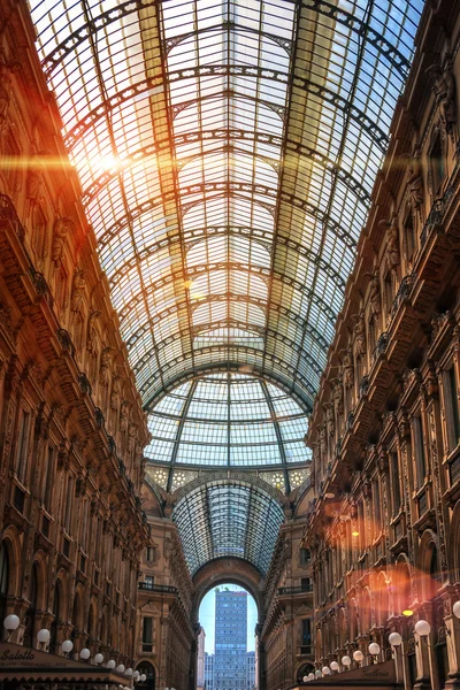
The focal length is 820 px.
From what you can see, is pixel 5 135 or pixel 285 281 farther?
pixel 285 281

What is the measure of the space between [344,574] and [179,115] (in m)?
24.2

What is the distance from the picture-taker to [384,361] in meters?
28.4

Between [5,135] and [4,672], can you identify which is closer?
[4,672]

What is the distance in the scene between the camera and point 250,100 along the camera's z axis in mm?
41438

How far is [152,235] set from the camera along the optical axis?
5134cm

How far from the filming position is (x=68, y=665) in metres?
21.6

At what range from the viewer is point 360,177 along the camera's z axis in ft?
132

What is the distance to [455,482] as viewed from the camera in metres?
21.6

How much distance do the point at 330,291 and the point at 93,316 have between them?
19969 mm

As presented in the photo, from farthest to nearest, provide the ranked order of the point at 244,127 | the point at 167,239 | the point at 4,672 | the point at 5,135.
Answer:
the point at 167,239 → the point at 244,127 → the point at 5,135 → the point at 4,672

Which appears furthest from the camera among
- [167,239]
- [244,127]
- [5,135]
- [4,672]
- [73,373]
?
[167,239]

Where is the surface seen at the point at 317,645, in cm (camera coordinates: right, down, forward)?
(546, 1866, 5112)

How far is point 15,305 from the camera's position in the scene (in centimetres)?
2512

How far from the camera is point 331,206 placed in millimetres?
45031

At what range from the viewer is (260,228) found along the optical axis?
53.9 m

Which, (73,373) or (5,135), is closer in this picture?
(5,135)

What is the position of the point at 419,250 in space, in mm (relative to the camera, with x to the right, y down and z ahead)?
(5773, -2895, 25141)

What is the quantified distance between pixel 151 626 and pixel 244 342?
89.6 ft

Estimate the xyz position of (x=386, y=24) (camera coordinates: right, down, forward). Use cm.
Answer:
(580, -1184, 3045)

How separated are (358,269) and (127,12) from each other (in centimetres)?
1388

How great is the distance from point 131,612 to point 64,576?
23090 millimetres

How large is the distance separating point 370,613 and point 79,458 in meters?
14.0
